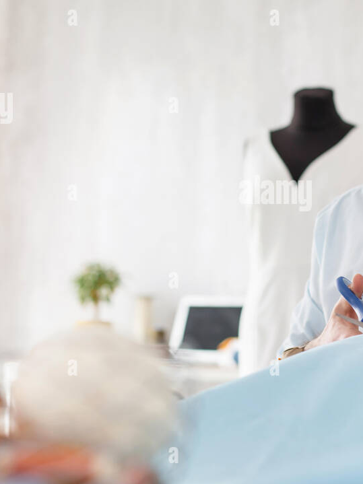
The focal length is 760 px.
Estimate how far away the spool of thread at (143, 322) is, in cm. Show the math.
Endpoints: (142, 295), (144, 343)
Physical size ≈ 23.6 cm
Apparent size = √((144 − 142)² + (343 − 295)²) = 48 px
Depth = focal length × physical size ÷ apparent size = 760 × 23.6 ÷ 48 = 373.7 cm
